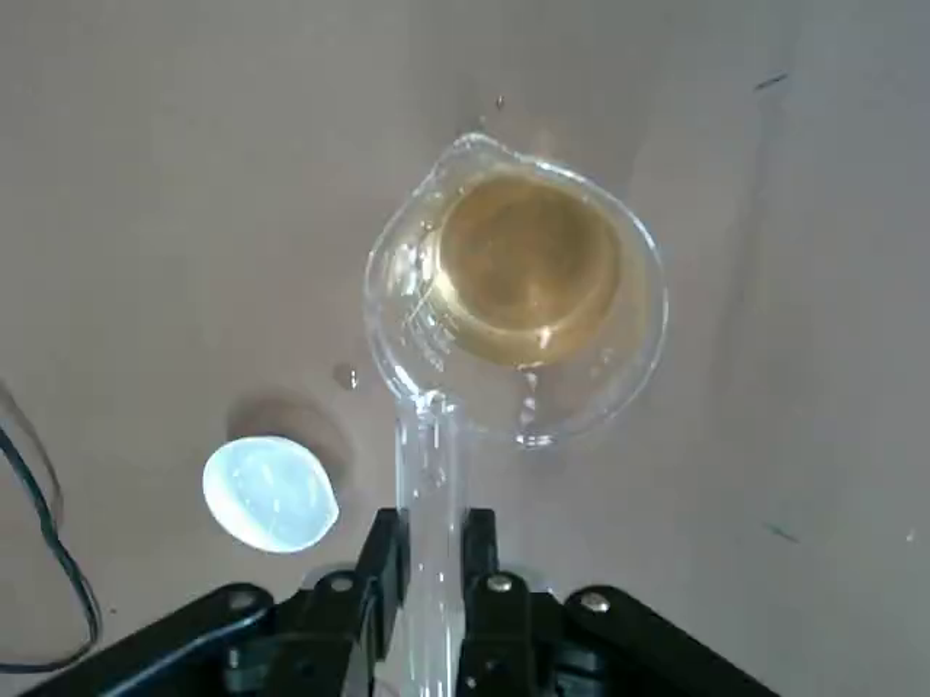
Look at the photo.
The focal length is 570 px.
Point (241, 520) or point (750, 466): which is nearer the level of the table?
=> Point (750, 466).
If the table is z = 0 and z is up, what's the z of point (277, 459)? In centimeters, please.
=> 2.0 centimeters.
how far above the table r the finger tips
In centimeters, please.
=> 11.3 centimeters.
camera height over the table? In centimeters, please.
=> 23.3 centimeters.
